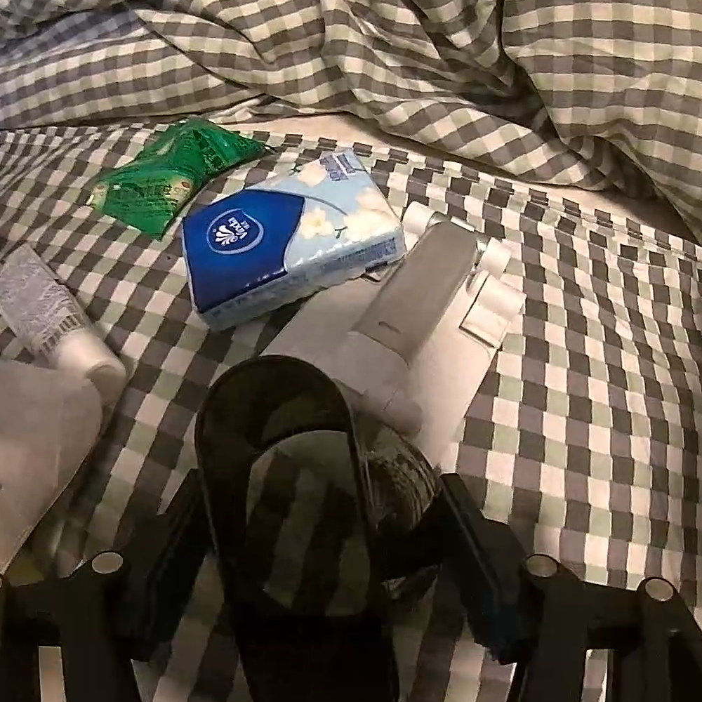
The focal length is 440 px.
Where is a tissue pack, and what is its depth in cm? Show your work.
Location: (290, 247)
Edges: (187, 276), (385, 198)
Size in pixels = √((385 − 187)² + (276 − 198)²) = 213 px
True size ≈ 7.1 cm
Depth = focal length × true size / size in pixels = 440 × 7.1 / 213 = 14.7 cm
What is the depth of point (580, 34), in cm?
12.5
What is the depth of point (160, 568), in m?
0.071
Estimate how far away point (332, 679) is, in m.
0.079
